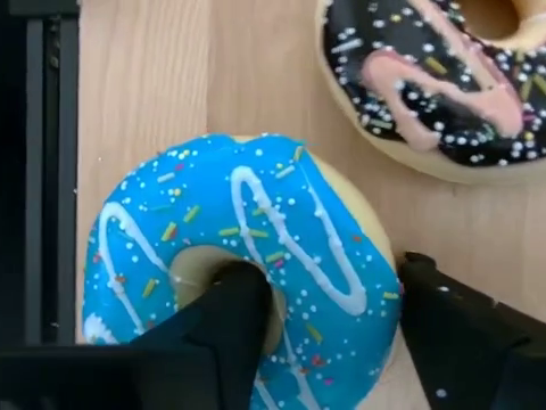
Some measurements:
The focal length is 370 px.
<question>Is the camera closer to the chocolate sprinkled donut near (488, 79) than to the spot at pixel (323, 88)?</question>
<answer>Yes</answer>
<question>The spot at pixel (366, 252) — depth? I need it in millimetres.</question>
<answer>That's 83 mm.</answer>
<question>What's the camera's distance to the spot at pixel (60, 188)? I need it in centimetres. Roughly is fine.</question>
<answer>Estimated at 13 cm.</answer>
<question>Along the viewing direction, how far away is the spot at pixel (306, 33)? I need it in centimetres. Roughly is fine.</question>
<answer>About 11 cm from the camera.</answer>
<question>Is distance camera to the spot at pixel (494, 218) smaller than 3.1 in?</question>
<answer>No</answer>
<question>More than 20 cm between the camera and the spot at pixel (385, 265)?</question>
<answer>No</answer>
